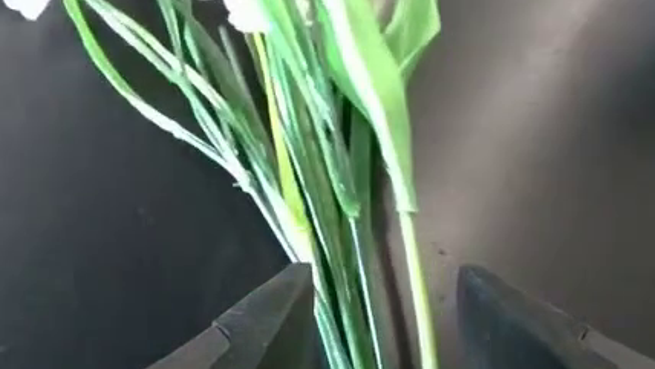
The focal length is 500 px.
- Identify whichever of pixel column 169, row 97 and pixel column 637, row 124 lies farther from the camera.
[A] pixel column 637, row 124
[B] pixel column 169, row 97
- A
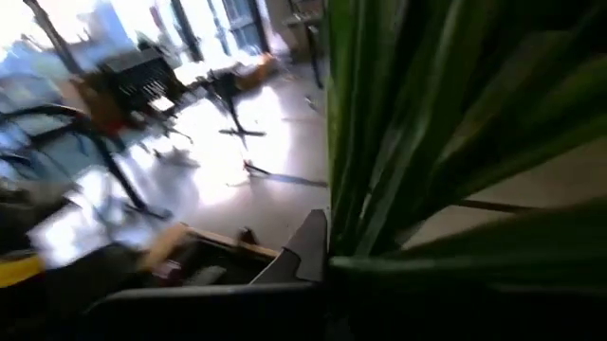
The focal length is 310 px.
- Identify whichever of pixel column 202, row 137 and pixel column 19, row 76 lies farther from the camera.
[A] pixel column 202, row 137
[B] pixel column 19, row 76
- A
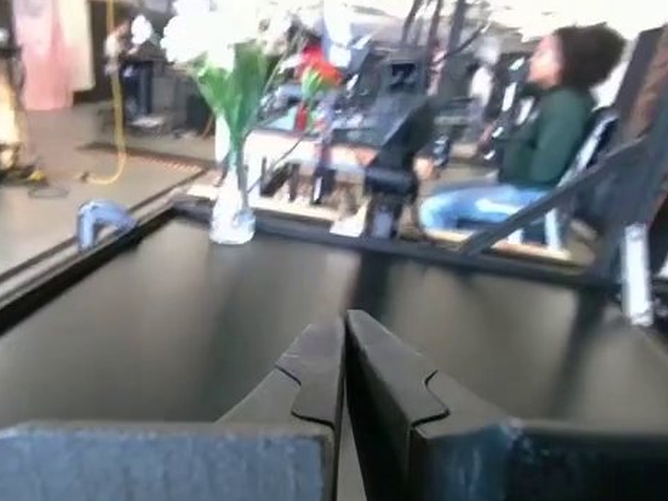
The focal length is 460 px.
- Identify whichever of pixel column 341, row 346 and pixel column 29, row 33 lies farther from the camera.
[A] pixel column 29, row 33
[B] pixel column 341, row 346
- A
